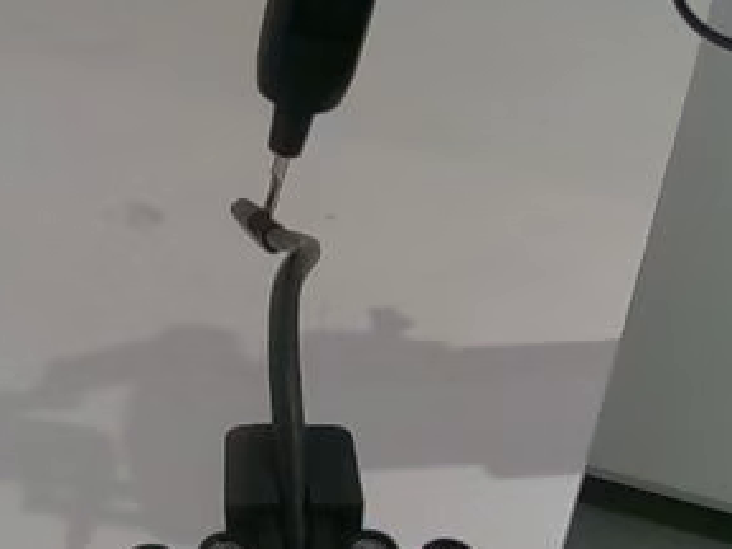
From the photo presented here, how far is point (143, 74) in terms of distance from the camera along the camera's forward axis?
1.778ft

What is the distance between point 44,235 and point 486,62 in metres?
0.266

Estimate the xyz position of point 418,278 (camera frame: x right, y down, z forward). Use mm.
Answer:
(21, 2, 426)

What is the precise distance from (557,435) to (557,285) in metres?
0.085

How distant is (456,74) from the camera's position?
1.820 feet

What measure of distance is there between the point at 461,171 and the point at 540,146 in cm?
4.5

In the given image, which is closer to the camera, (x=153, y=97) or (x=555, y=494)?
(x=555, y=494)

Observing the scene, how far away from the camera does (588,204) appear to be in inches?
18.39

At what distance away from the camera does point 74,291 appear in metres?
0.403

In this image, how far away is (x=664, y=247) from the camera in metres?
0.988

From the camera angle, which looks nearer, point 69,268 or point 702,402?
point 69,268

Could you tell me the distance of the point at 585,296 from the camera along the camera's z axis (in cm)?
41.5

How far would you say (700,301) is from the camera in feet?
3.302

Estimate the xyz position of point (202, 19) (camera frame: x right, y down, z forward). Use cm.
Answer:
(-9.7, -14.8, 59.6)

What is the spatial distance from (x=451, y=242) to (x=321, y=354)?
98mm

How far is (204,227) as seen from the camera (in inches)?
17.45

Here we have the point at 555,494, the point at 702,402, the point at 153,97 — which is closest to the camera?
the point at 555,494

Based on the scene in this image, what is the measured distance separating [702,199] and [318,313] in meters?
0.650

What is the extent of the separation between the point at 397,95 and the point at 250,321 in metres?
0.187

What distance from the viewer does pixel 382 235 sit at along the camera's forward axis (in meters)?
0.448

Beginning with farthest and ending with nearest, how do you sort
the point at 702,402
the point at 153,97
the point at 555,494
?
the point at 702,402 → the point at 153,97 → the point at 555,494

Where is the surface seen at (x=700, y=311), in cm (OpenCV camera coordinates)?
(32.2, 3.8, 101.1)
